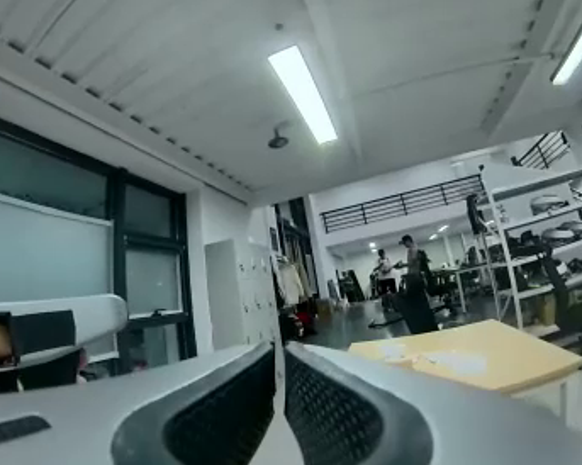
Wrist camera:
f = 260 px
please estimate depth for the table at pixel (487,358)
Measure in metres. Format: JSON

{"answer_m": 0.87}

I need the actual distance from point (190,301) to the table at pixel (487,358), not the on-screen one. Measure in metres. Format: JSON

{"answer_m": 2.68}

Tell me the distance from the viewpoint to point (190,301). Measure in metres. Format: JSON

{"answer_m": 2.72}

Pick the farther one: point (377,19) or point (148,347). Format: JSON

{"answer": "point (148,347)"}

Checking: how far is point (287,167) from my camera right now in metres? Format: JSON

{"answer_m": 3.43}

How far into the scene is point (294,172), counting from the camera in metres? Format: JSON

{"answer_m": 3.63}

Point (455,94) — depth in metres? Format: JSON

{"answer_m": 2.24}

I want to know how far point (209,78) is from the camera. Measure in metres. Format: JSON

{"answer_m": 1.74}

